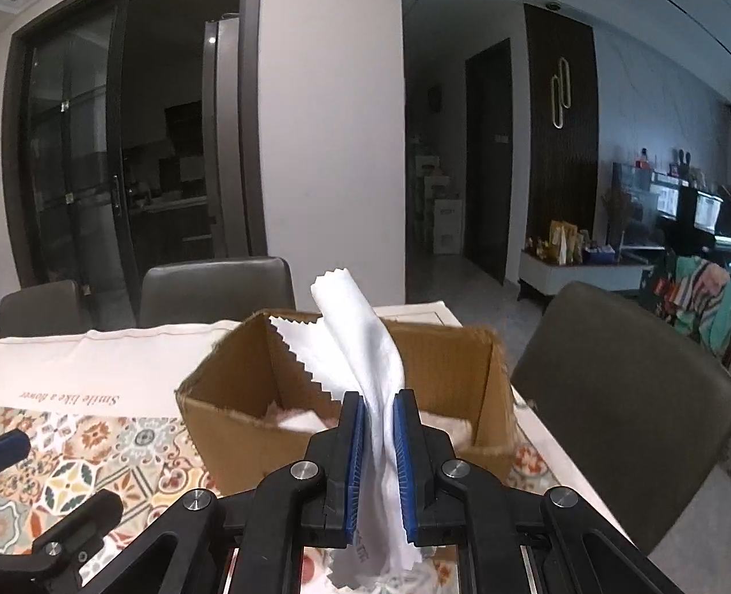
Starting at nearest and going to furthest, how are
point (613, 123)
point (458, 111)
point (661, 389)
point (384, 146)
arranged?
point (661, 389)
point (384, 146)
point (613, 123)
point (458, 111)

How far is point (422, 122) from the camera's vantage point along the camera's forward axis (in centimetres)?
375.2

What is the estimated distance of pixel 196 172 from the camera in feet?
10.547

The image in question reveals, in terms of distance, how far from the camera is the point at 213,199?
1.575m

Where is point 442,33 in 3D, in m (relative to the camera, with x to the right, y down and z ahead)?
(0.705, -2.510, 2.625)

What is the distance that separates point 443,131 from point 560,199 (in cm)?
181.9

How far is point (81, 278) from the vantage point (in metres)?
1.453

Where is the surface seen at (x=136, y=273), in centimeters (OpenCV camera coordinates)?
(-113.3, -12.3, 149.0)

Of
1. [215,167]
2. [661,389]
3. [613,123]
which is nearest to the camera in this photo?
[661,389]

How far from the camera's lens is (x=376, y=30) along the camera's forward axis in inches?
45.19

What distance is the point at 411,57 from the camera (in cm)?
332.8

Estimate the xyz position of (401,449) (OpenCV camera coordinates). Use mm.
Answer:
(9, 41, 89)

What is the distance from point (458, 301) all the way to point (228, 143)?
6.239ft

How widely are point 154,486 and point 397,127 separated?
140.5 cm

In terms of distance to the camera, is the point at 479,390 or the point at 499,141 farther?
the point at 499,141

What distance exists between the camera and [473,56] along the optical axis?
2.702m

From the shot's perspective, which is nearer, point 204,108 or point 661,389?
point 661,389

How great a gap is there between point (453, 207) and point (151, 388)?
134.33 inches

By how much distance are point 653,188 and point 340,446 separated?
11.275ft

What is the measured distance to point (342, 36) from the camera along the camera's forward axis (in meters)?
1.144

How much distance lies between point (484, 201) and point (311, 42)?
2354mm

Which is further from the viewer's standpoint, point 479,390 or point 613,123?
point 613,123

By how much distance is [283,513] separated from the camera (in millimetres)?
64
